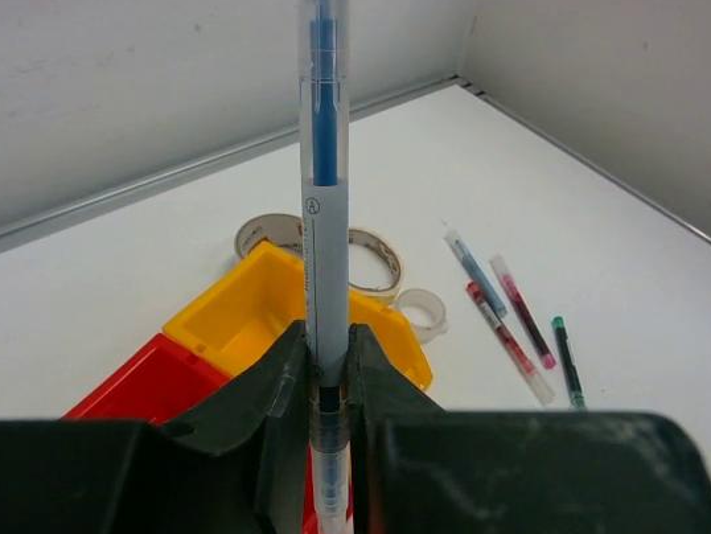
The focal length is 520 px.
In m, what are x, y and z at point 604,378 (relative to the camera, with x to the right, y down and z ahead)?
(0.237, 0.106, 0.489)

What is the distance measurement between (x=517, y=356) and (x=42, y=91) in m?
0.520

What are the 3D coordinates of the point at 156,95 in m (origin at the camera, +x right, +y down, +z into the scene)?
(-0.222, -0.191, 0.573)

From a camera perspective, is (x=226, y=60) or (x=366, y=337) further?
(x=226, y=60)

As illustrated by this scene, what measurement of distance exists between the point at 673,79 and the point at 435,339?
0.516 metres

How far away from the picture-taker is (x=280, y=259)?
42.9 centimetres

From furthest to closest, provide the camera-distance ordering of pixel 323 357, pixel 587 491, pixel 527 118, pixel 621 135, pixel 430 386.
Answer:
pixel 527 118 → pixel 621 135 → pixel 430 386 → pixel 323 357 → pixel 587 491

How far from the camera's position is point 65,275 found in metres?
0.476

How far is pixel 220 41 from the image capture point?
0.587 meters

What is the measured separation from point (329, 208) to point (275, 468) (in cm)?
5.6

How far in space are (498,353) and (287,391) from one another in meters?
0.429

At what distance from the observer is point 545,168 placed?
71.6 centimetres

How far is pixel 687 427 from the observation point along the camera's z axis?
467 mm

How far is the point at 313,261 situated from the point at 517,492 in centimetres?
8.8

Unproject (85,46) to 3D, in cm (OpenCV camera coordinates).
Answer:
(-26.1, -21.2, 49.4)

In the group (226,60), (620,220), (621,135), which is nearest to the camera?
(226,60)

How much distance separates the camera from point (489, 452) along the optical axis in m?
0.033

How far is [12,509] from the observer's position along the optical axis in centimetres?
3.1

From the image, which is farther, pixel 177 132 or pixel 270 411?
pixel 177 132

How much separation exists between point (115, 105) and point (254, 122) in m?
0.188

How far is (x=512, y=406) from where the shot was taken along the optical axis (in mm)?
454

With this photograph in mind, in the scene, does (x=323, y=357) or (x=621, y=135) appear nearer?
(x=323, y=357)

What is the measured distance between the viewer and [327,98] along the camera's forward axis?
10.6cm
